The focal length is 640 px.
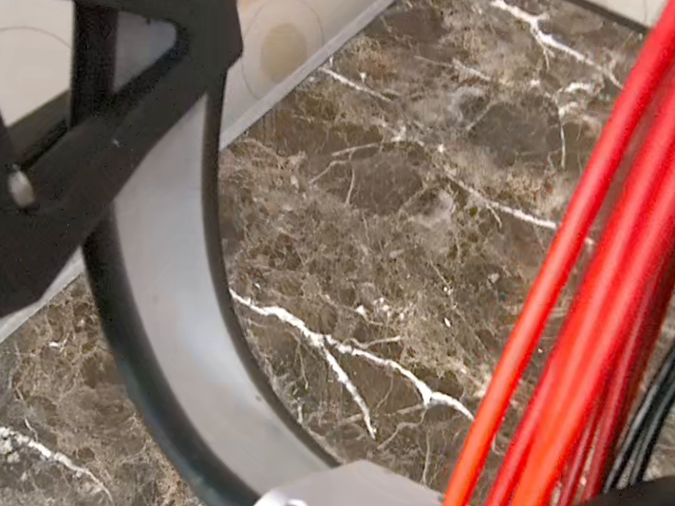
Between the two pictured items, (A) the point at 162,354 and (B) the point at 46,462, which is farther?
(B) the point at 46,462

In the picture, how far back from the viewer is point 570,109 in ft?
1.816

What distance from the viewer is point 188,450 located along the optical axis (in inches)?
6.63

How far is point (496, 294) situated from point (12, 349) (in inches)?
15.86

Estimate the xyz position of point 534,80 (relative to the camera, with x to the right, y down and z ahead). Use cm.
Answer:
(18.1, -14.3, 58.5)

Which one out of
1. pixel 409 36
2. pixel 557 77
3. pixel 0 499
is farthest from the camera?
pixel 409 36

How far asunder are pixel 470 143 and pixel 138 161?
17.51 inches

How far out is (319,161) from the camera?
1.979 feet

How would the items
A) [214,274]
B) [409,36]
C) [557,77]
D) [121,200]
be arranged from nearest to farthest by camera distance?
[121,200] < [214,274] < [557,77] < [409,36]

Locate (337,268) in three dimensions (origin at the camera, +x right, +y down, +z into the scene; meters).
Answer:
(0.004, 0.014, 0.529)

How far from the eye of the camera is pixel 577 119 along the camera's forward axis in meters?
0.545

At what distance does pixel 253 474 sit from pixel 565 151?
17.44 inches

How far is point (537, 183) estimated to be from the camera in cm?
51.8

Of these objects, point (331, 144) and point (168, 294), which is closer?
point (168, 294)

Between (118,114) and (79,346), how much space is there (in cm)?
45.2

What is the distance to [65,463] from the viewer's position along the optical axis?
0.500 metres

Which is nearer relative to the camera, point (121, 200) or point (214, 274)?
point (121, 200)

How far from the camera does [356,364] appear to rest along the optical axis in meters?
0.472

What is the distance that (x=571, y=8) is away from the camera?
623mm

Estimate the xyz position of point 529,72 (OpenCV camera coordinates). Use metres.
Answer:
(0.178, -0.151, 0.592)

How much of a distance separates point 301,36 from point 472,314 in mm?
389

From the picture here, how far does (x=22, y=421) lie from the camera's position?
0.534m
